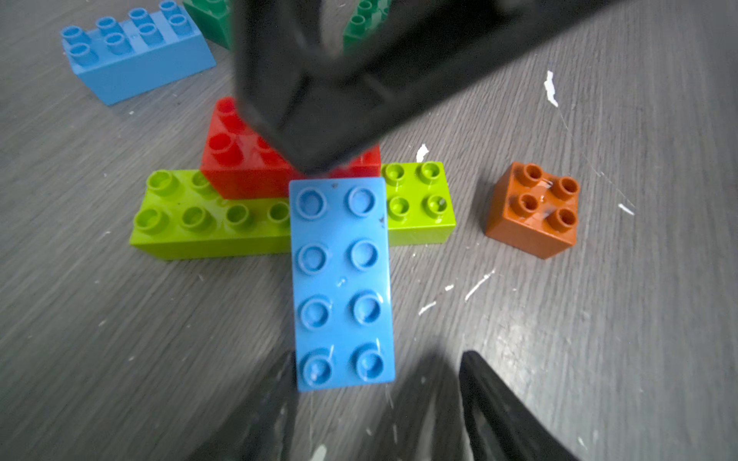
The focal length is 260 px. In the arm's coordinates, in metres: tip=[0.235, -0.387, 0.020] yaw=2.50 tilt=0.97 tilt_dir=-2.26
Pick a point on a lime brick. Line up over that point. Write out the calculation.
Lime brick: pixel (207, 223)
Spot straight below the gripper: (376, 367)
Error right in the picture ≈ -0.064 m
Error up in the picture ≈ 0.044 m
Picture right, in the arm's axes = (cos(yaw), sin(yaw)) = (cos(2.50), sin(2.50)) = (-0.801, 0.598)
Picture up, in the arm's axes = (-sin(yaw), cos(yaw)) = (-0.598, -0.801)
Move = error right · picture right + error up · picture up = -0.064 · (-0.801, 0.598) + 0.044 · (-0.598, -0.801) = (0.025, -0.074) m
Target = tip + move = (0.235, -0.387) + (0.025, -0.074) = (0.260, -0.461) m
Distance to move = √(0.025² + (-0.074)²) = 0.078 m
Lined up before the move (within 0.02 m)? 0.078 ≥ 0.02, so no
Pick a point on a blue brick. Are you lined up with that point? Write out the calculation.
Blue brick: pixel (341, 283)
Spot straight below the gripper: (376, 367)
Error right in the picture ≈ -0.012 m
Error up in the picture ≈ 0.021 m
Picture right, in the arm's axes = (cos(yaw), sin(yaw)) = (cos(2.50), sin(2.50)) = (-0.801, 0.598)
Picture up, in the arm's axes = (-sin(yaw), cos(yaw)) = (-0.598, -0.801)
Move = error right · picture right + error up · picture up = -0.012 · (-0.801, 0.598) + 0.021 · (-0.598, -0.801) = (-0.003, -0.024) m
Target = tip + move = (0.235, -0.387) + (-0.003, -0.024) = (0.232, -0.411) m
Distance to move = √((-0.003)² + (-0.024)²) = 0.024 m
Lined up (within 0.02 m)? 0.024 ≥ 0.02, so no
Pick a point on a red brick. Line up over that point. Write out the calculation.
Red brick: pixel (239, 159)
Spot straight below the gripper: (376, 367)
Error right in the picture ≈ -0.049 m
Error up in the picture ≈ 0.058 m
Picture right, in the arm's axes = (cos(yaw), sin(yaw)) = (cos(2.50), sin(2.50)) = (-0.801, 0.598)
Picture up, in the arm's axes = (-sin(yaw), cos(yaw)) = (-0.598, -0.801)
Move = error right · picture right + error up · picture up = -0.049 · (-0.801, 0.598) + 0.058 · (-0.598, -0.801) = (0.005, -0.076) m
Target = tip + move = (0.235, -0.387) + (0.005, -0.076) = (0.240, -0.463) m
Distance to move = √(0.005² + (-0.076)²) = 0.076 m
Lined up before the move (within 0.02 m)? 0.076 ≥ 0.02, so no
